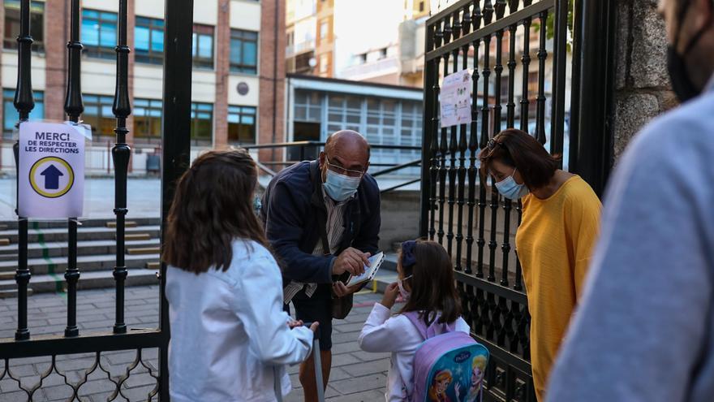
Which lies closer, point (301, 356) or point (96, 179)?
point (301, 356)

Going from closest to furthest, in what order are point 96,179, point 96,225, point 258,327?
point 258,327, point 96,225, point 96,179

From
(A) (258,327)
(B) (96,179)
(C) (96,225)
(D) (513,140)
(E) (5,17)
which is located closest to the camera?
(A) (258,327)

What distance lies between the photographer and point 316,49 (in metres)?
52.4

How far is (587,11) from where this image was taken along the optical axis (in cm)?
330

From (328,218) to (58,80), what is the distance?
91.4ft

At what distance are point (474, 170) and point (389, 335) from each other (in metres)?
1.62

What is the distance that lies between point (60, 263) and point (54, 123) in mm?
6233

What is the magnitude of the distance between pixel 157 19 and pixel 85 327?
26.2m

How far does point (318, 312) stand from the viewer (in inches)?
140

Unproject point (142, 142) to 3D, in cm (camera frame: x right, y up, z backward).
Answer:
(-1002, 273, -2911)

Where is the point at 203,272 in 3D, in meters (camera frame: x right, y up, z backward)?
(-0.53, -0.25, -2.15)

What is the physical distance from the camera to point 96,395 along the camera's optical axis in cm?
435

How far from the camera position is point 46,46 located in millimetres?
27281

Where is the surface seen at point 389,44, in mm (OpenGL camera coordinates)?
(2463, 12033, -47906)

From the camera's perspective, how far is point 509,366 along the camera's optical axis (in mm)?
3756

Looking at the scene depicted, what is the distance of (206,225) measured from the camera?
2.21 meters

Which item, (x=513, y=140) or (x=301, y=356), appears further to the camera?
(x=513, y=140)

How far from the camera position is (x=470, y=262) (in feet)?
13.5

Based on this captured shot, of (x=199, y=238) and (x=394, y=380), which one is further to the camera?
(x=394, y=380)

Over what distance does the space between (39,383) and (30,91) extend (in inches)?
53.9

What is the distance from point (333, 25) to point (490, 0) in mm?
48529

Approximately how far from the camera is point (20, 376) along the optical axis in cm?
475
